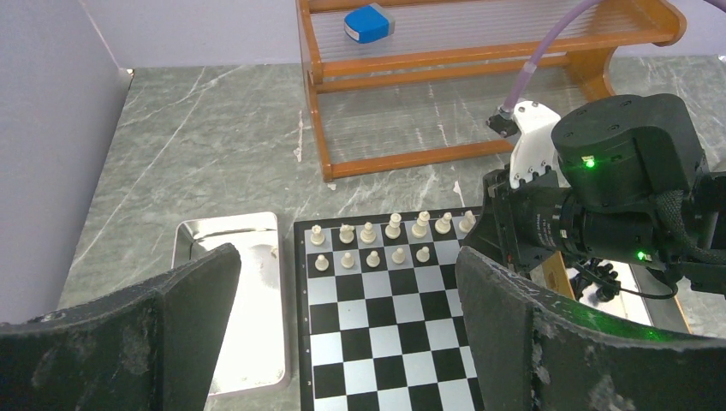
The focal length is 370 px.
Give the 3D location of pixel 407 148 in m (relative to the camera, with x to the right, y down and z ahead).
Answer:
(0.070, -0.090, 0.563)

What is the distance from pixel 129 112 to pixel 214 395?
0.454 m

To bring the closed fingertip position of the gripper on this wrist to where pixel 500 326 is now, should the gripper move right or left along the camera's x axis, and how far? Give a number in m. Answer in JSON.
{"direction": "right", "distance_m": 0.044}

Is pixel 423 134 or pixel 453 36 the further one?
pixel 423 134

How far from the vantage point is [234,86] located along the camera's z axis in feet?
2.021

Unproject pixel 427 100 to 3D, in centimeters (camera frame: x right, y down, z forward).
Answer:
(11.0, -17.9, 61.8)

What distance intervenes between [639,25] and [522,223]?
384mm

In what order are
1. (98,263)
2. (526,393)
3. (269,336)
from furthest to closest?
1. (98,263)
2. (269,336)
3. (526,393)

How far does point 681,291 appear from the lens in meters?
0.462

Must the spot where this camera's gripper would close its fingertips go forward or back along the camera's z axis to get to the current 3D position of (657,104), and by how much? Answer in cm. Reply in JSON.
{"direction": "forward", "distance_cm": 7.1}

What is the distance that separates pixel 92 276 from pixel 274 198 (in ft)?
0.771

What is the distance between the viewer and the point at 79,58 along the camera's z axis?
1.734 feet

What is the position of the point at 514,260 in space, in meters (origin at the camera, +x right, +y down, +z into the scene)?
(0.142, 0.049, 0.345)

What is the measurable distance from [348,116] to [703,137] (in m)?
0.587

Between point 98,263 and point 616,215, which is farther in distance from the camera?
point 98,263

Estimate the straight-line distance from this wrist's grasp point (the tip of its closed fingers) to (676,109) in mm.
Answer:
217

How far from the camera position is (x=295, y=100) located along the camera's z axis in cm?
60.5

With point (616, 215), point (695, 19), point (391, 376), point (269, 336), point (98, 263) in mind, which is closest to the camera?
point (616, 215)

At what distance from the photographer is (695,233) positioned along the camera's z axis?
0.737 feet

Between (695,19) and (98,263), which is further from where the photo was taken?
(695,19)

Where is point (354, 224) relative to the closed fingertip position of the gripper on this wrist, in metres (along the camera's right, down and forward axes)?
(-0.004, 0.004, 0.325)

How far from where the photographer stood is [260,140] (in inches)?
21.99

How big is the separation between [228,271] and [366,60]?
349 millimetres

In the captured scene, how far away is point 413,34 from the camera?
0.461 m

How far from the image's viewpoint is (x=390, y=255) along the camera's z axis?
45.2cm

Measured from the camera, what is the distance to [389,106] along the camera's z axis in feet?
1.993

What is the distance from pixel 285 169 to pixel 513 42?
0.345 meters
